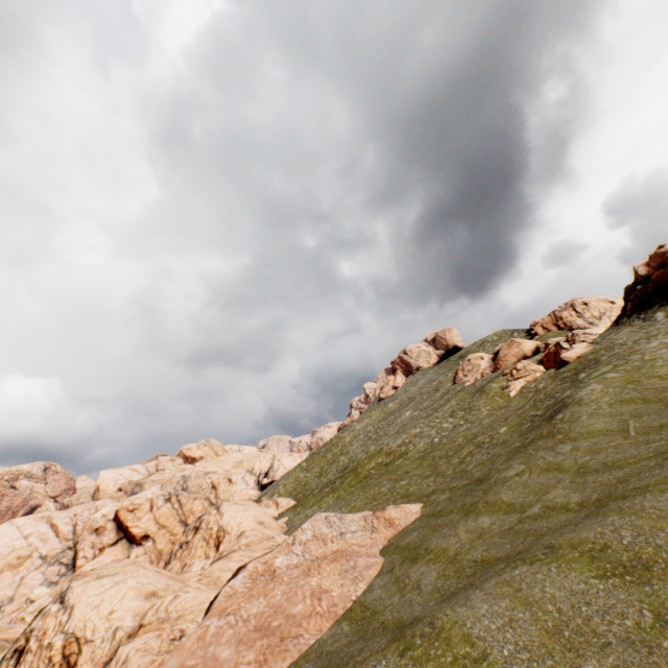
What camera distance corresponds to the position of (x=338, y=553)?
1444 centimetres

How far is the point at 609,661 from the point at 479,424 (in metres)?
39.9

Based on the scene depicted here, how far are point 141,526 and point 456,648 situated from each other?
77.7 meters

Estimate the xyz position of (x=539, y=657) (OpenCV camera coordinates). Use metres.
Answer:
(2.90, 4.57, 4.73)

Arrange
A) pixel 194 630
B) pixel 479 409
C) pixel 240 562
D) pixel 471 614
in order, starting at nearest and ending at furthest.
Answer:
pixel 471 614
pixel 194 630
pixel 240 562
pixel 479 409

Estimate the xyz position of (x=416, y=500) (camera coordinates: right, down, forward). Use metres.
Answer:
(5.77, 11.58, 23.23)

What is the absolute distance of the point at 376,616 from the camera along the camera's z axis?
29.8 ft

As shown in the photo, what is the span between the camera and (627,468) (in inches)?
411

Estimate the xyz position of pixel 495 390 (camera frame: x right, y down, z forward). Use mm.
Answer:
(25800, 9101, 53438)

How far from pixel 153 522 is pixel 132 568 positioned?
52441 mm

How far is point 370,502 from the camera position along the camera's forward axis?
2888 centimetres

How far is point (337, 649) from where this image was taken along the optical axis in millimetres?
8117

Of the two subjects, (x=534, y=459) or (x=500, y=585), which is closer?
(x=500, y=585)

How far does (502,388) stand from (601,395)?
3714cm

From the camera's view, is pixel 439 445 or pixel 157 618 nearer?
pixel 157 618

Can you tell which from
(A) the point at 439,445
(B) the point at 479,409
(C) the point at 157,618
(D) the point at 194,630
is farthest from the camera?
(B) the point at 479,409

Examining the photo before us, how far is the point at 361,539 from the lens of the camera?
669 inches

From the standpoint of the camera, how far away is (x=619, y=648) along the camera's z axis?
439 centimetres

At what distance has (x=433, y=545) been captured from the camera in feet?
39.5

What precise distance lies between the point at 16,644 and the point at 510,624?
2935 cm

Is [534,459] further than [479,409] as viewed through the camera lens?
No

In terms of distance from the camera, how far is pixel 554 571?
607 centimetres

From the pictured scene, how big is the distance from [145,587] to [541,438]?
82.4 ft
